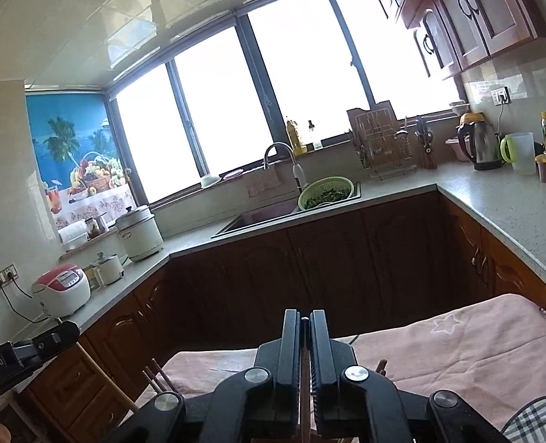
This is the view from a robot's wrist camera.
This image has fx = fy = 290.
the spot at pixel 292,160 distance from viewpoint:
5.5 ft
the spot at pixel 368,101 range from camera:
5.2 ft
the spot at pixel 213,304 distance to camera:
4.9 ft
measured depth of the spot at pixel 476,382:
0.8 ft
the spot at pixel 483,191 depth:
2.4 ft
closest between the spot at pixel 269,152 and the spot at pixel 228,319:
the spot at pixel 228,319
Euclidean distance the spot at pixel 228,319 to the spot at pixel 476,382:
4.5 ft
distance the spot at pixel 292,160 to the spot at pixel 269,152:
0.6 ft
